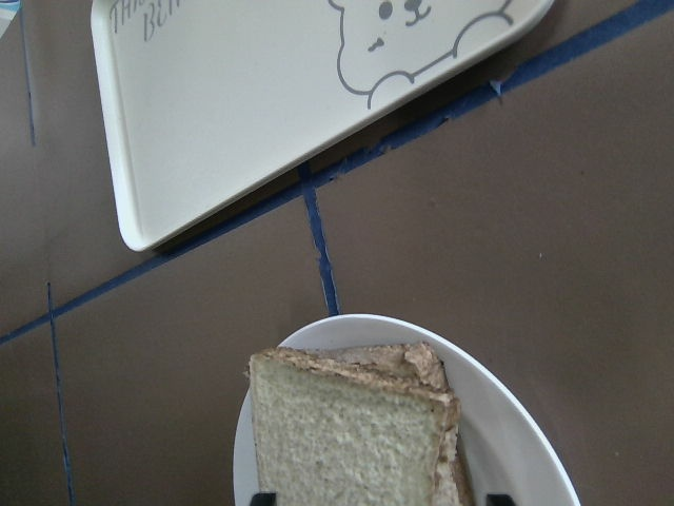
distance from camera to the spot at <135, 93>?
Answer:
17.4 inches.
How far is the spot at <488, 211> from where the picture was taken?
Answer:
9.3 inches.
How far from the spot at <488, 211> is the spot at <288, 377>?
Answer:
4.9 inches.
